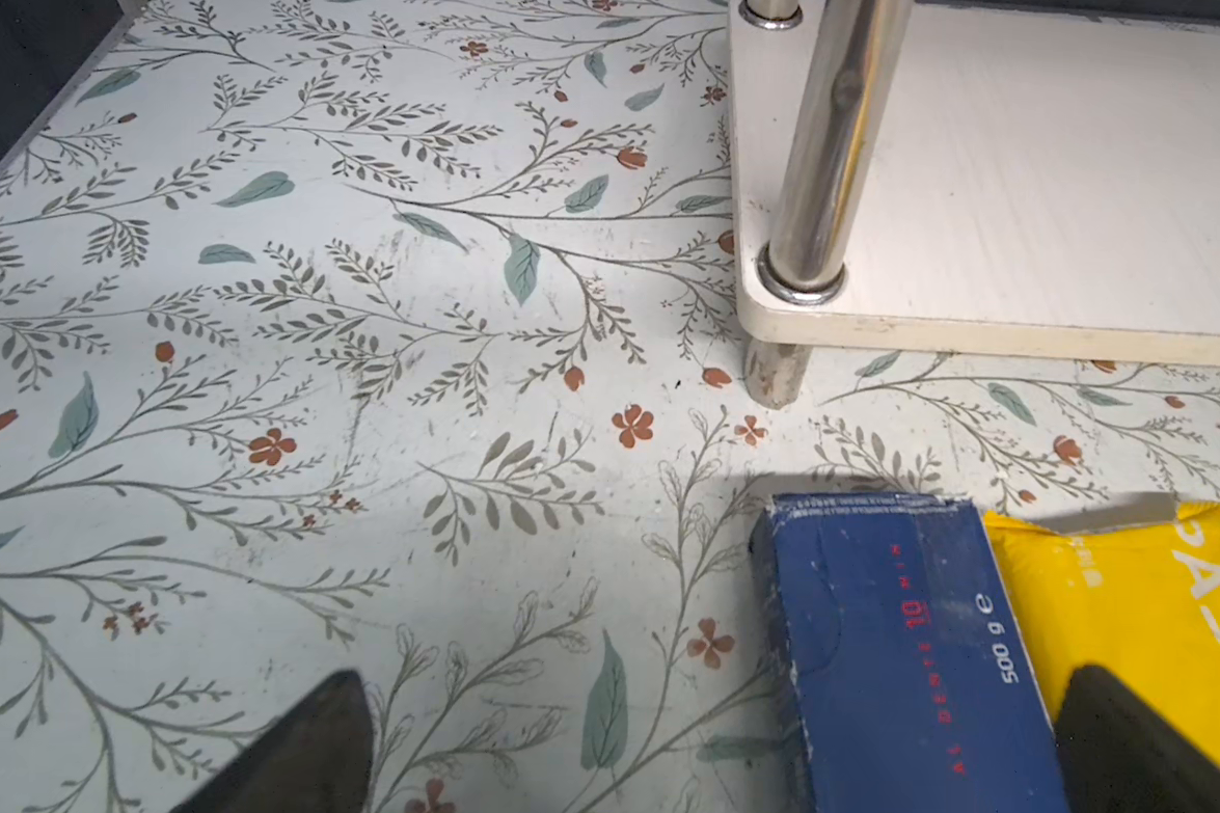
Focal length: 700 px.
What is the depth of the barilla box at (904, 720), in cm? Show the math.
True span ≈ 6.7 cm
Opposite edges: (803, 744), (1038, 690)
Span in pixels = √((1038 - 803)² + (744 - 690)²) = 241 px
Distance = focal length × true span / span in pixels = 700 × 6.7 / 241 = 19.5 cm
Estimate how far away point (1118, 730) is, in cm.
8.2
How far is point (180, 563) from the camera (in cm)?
22.3
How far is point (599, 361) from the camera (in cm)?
28.6
